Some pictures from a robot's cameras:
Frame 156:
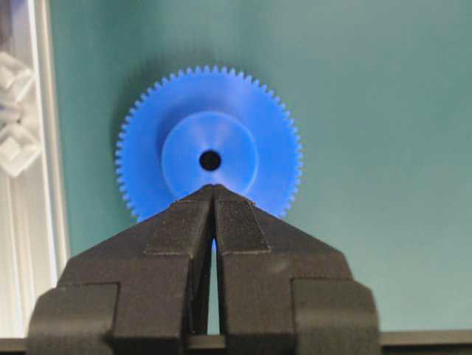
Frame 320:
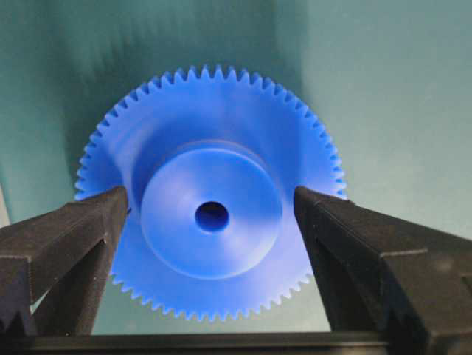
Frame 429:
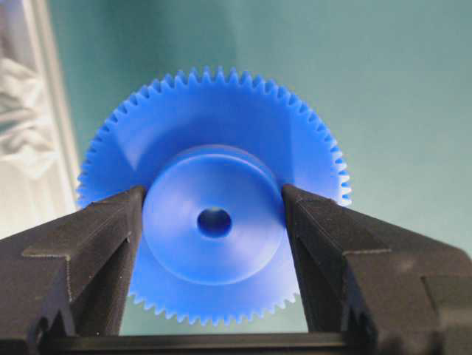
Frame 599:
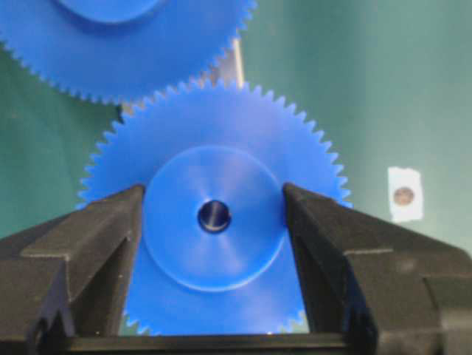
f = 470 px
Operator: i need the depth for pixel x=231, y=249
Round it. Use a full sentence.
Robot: The camera sees pixel x=231, y=249 at a depth of 6 inches.
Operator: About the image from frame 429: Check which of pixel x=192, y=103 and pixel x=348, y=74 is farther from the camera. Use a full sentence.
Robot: Of pixel x=192, y=103 and pixel x=348, y=74, the one farther from the camera is pixel x=348, y=74.
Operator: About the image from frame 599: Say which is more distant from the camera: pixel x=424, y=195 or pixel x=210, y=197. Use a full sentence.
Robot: Of the pair pixel x=424, y=195 and pixel x=210, y=197, the one farther out is pixel x=424, y=195.
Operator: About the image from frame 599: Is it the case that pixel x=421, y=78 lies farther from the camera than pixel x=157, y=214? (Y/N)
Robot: Y
